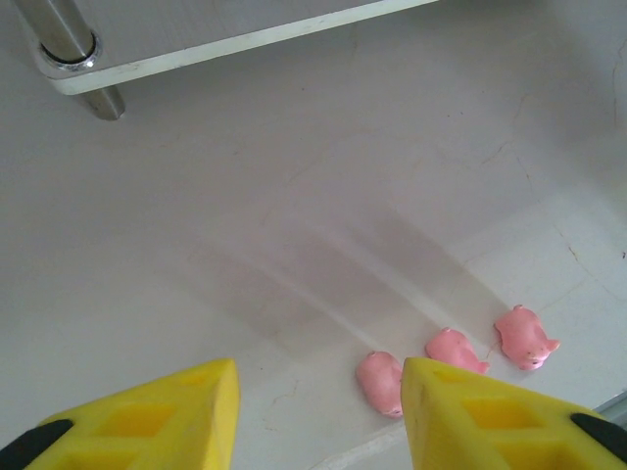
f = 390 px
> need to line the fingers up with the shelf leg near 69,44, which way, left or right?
Left.
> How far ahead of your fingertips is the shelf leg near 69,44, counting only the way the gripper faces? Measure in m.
0.15 m.
